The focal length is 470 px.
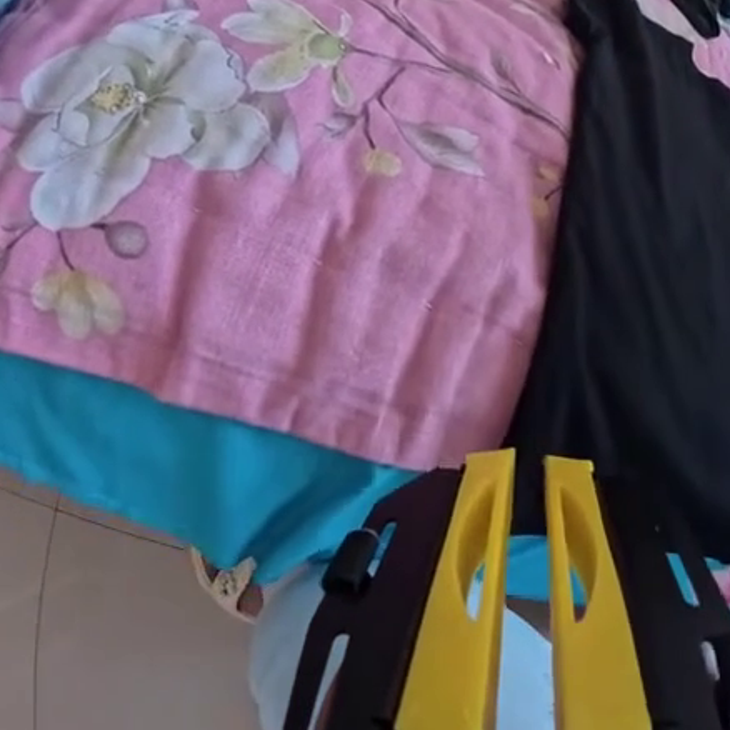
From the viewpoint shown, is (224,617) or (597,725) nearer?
(597,725)

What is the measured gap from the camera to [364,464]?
25.2 centimetres

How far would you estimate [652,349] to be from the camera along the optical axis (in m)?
0.307

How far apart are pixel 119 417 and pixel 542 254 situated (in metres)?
0.266

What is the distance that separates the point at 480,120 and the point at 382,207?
0.114m

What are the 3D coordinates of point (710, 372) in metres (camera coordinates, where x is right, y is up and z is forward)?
(0.290, 0.004, 0.326)

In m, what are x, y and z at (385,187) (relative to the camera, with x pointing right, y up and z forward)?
(0.007, 0.100, 0.264)

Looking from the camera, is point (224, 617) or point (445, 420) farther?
point (224, 617)

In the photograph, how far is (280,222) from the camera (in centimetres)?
24.0

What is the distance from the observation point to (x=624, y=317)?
0.991 feet

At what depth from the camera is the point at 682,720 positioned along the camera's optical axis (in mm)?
42

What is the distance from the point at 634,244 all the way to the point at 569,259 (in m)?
0.083

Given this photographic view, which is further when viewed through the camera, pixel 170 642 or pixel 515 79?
pixel 170 642

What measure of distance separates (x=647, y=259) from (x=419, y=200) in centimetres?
19.8

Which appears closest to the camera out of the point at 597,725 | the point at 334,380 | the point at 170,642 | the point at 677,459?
the point at 597,725

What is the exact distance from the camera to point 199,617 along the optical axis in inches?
28.53

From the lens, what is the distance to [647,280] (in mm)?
320

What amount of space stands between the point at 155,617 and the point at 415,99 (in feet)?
2.647

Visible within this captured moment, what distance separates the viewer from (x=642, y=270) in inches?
12.63

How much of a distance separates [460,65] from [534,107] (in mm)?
65

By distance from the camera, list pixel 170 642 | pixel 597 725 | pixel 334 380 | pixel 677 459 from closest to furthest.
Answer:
pixel 597 725
pixel 334 380
pixel 677 459
pixel 170 642

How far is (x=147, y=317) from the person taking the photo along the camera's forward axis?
22.4 cm

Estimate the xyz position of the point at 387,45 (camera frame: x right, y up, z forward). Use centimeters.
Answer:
(-0.2, 21.6, 29.2)
